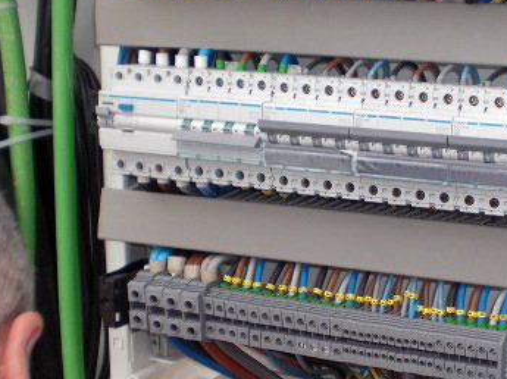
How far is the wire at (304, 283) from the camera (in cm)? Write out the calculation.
Opposite edges: (305, 264), (302, 298)
Actual span ≈ 2.6 cm
Apparent span = √((305 - 302)² + (298 - 264)²) = 34 px
Focal length ≈ 1030 px
Depth = focal length · actual span / apparent span = 1030 · 2.6 / 34 = 78.8 cm
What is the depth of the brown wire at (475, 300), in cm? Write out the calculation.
Opposite edges: (477, 285), (469, 318)
Actual span ≈ 2.4 cm
Apparent span = √((477 - 469)² + (318 - 285)²) = 34 px
Depth = focal length · actual span / apparent span = 1030 · 2.4 / 34 = 72.7 cm
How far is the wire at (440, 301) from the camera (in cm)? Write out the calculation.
Opposite edges: (441, 281), (438, 321)
Actual span ≈ 2.9 cm
Apparent span = √((441 - 438)² + (321 - 281)²) = 40 px
Depth = focal length · actual span / apparent span = 1030 · 2.9 / 40 = 74.7 cm
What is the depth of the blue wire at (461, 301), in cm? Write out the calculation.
Opposite edges: (462, 284), (459, 318)
Actual span ≈ 2.4 cm
Apparent span = √((462 - 459)² + (318 - 284)²) = 34 px
Depth = focal length · actual span / apparent span = 1030 · 2.4 / 34 = 72.7 cm
